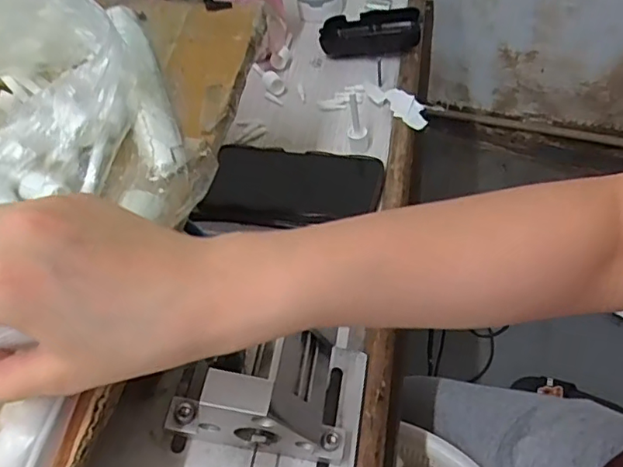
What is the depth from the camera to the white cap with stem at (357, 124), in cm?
51.8
